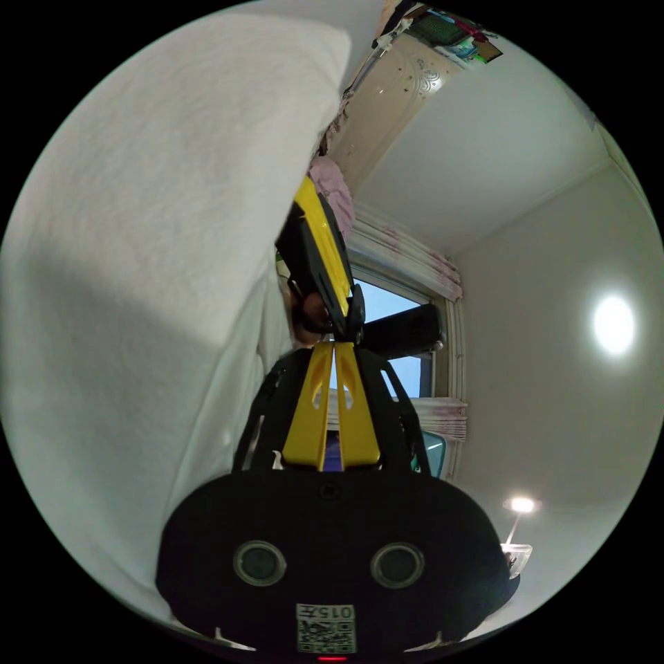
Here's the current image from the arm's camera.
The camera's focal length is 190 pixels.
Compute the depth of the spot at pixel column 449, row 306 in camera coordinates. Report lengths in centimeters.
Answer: About 324.5 cm from the camera.
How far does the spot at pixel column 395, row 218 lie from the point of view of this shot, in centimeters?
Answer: Around 298.8 cm.
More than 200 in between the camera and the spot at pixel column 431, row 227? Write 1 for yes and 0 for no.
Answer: 0
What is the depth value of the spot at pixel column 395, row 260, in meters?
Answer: Depth: 2.680 m.
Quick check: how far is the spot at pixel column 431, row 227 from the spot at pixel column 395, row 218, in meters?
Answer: Just about 0.697 m.
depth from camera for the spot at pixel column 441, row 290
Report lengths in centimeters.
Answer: Roughly 308.6 cm.
